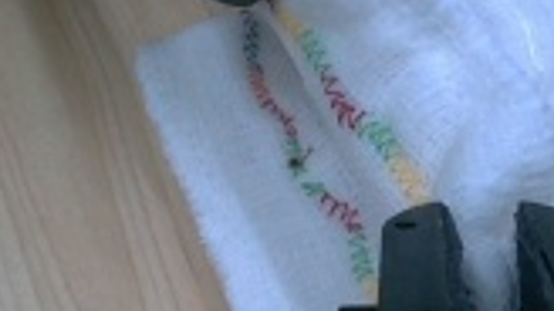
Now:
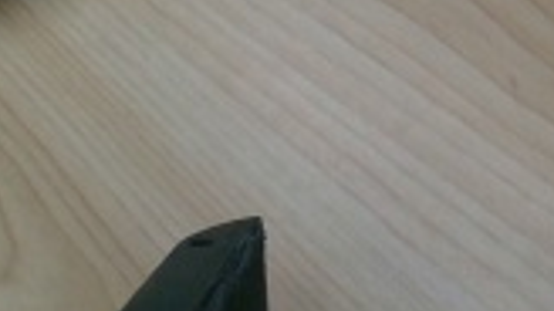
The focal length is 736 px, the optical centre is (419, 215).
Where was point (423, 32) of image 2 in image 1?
out of view
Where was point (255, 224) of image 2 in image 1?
on the gripper
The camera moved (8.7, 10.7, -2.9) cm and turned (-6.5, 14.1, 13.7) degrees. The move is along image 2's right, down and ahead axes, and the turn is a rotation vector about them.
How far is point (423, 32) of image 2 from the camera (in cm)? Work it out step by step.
In image 1: out of view, so can't triangulate
Depth ≈ 17.1 cm
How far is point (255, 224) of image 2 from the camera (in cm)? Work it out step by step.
In image 1: it moves with the camera, so can't triangulate
Depth ≈ 9.2 cm
